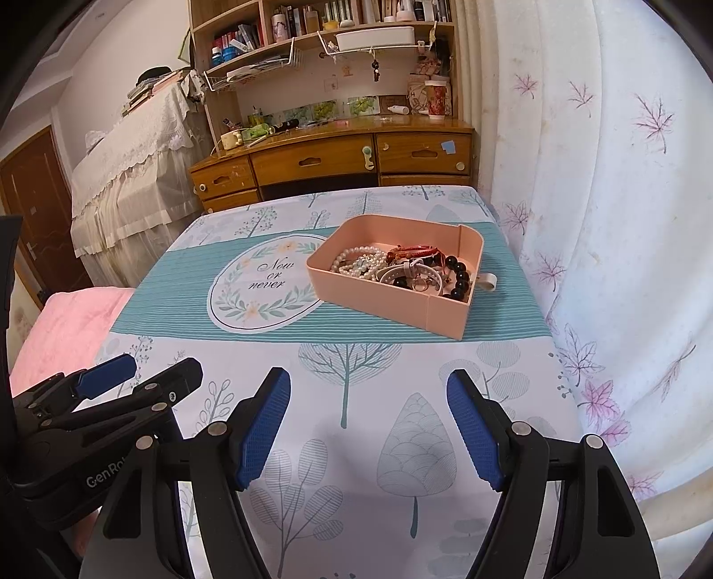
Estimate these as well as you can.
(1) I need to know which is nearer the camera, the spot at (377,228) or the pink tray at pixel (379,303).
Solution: pink tray at pixel (379,303)
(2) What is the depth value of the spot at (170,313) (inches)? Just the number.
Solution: 13
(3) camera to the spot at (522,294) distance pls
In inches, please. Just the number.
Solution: 11
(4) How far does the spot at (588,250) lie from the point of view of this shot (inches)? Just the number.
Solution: 11
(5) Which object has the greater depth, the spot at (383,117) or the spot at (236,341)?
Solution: spot at (383,117)
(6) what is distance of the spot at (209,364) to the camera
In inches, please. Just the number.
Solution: 10
